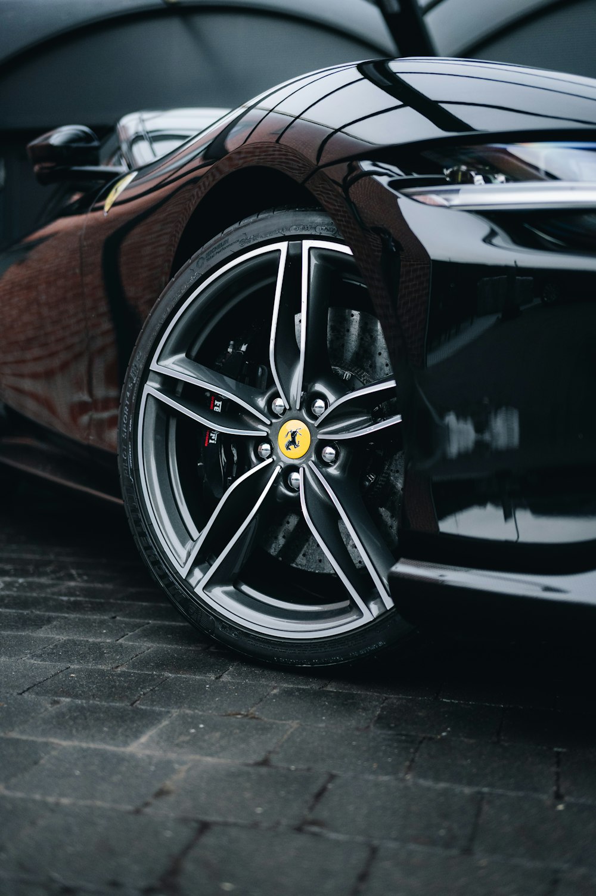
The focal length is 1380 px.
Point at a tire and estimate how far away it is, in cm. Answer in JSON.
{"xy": [266, 446], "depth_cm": 210.5}
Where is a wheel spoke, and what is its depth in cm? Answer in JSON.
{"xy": [286, 321], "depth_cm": 209.6}
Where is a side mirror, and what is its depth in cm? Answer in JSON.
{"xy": [68, 156], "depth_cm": 282.5}
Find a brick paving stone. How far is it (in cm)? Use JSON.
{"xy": [238, 793], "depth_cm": 169.7}
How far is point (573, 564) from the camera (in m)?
1.761
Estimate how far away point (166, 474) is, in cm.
221.3
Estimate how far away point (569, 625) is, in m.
1.754
